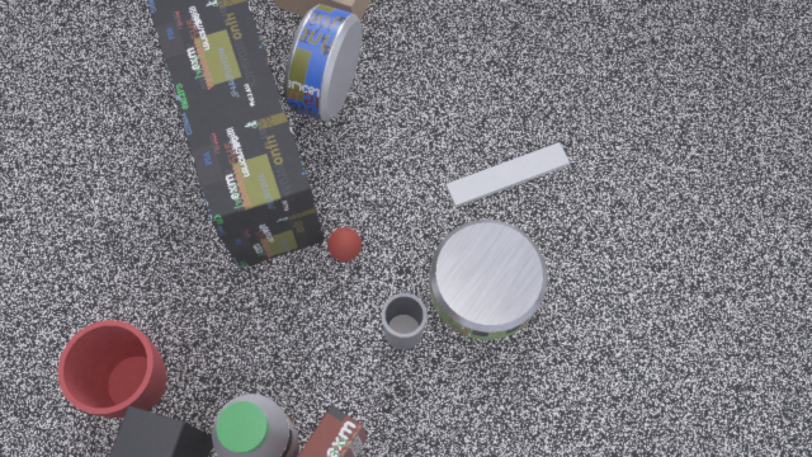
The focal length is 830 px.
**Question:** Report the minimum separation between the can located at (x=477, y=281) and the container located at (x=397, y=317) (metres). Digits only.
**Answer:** 0.013

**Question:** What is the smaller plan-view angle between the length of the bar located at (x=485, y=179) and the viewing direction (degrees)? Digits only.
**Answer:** 66

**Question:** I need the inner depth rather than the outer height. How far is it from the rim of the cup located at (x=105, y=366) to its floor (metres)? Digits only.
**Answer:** 0.065

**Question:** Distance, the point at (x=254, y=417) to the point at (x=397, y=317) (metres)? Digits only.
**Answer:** 0.153

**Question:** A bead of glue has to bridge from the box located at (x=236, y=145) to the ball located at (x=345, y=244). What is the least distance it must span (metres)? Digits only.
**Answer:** 0.005

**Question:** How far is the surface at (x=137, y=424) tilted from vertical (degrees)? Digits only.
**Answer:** 90

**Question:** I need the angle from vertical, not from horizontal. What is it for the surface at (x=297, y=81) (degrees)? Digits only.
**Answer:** 35

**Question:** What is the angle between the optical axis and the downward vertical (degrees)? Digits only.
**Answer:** 20

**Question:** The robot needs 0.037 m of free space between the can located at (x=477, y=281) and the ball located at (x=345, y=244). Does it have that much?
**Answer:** yes

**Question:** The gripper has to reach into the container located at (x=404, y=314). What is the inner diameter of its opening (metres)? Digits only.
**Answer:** 0.027

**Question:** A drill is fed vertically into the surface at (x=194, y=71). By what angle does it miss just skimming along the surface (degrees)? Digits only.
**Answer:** 90

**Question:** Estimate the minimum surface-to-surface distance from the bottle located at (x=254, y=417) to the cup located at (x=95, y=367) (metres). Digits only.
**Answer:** 0.049

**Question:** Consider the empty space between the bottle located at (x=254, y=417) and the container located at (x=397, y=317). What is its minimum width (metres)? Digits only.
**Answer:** 0.087

